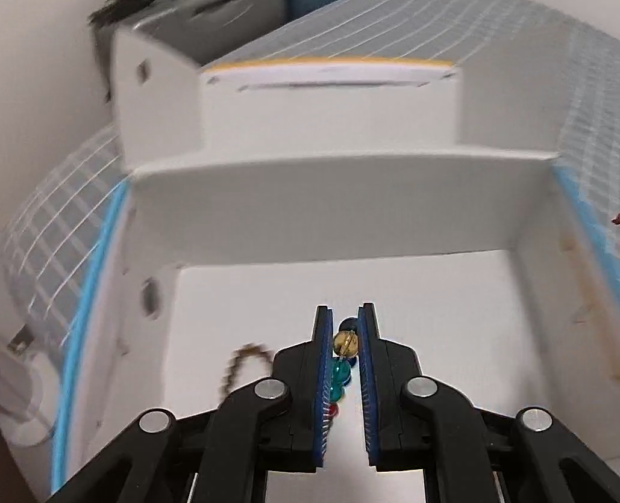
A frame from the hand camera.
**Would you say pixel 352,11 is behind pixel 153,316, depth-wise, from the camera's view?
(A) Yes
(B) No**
A

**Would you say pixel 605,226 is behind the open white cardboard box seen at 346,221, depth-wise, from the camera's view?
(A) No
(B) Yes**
B

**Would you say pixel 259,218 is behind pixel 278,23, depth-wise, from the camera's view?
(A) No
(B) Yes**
A

